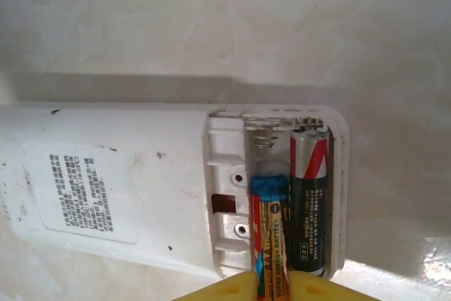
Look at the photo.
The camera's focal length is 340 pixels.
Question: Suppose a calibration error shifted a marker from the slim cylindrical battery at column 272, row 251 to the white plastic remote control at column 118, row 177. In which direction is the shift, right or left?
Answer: left

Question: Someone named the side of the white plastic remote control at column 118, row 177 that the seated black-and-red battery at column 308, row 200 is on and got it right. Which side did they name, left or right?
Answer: right

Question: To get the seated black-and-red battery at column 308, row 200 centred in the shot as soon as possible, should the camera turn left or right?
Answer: right

